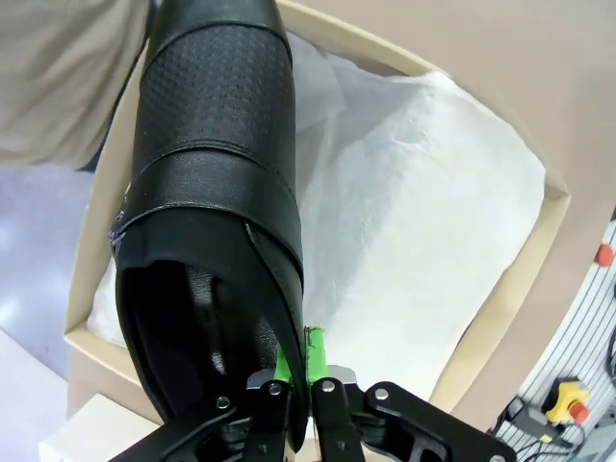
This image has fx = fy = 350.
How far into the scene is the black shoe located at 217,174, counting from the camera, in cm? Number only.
10.0

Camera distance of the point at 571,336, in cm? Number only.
52.5

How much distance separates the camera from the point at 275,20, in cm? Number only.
12.9

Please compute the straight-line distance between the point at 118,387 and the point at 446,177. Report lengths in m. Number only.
0.481

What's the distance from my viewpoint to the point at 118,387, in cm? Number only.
41.7

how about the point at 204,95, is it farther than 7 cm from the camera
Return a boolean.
true

